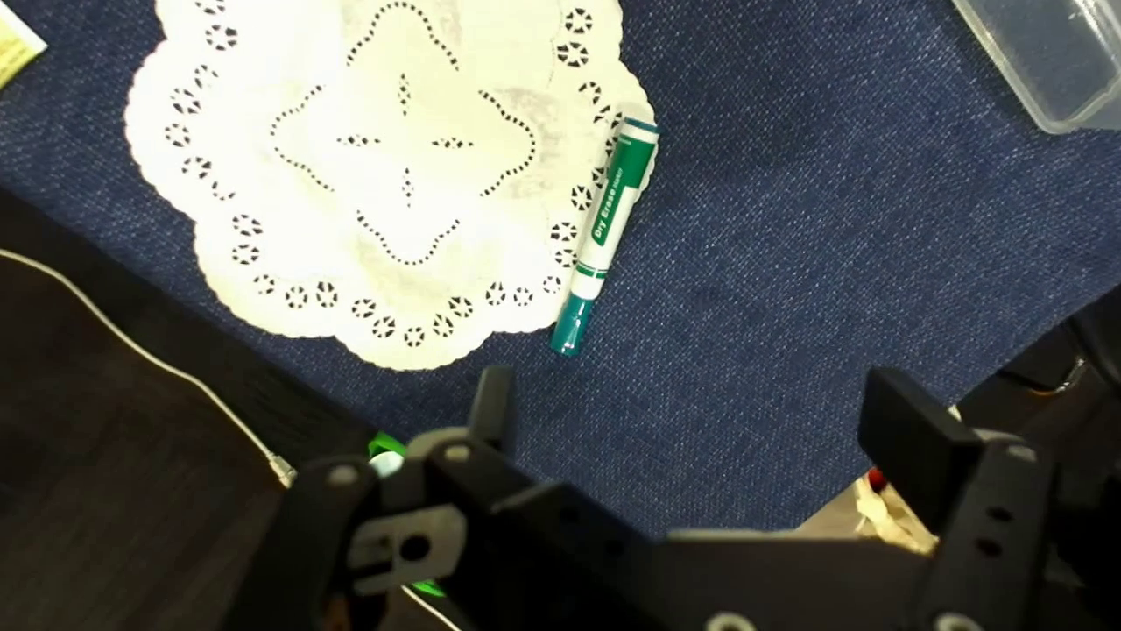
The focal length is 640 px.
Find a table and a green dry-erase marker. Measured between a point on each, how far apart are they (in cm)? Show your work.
Table: at (788, 229), depth ≈ 36.3 cm
Green dry-erase marker: at (607, 237), depth ≈ 33.5 cm
Offset across the image ≈ 10.4 cm
Depth offset = 36.3 − 33.5 = 2.8 cm
Straight-line distance = √(offset across the image² + depth offset²) = √(10.4² + 2.8²) = 10.8 cm
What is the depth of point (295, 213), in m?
0.324
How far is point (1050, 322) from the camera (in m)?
0.398
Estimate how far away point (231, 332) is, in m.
0.340
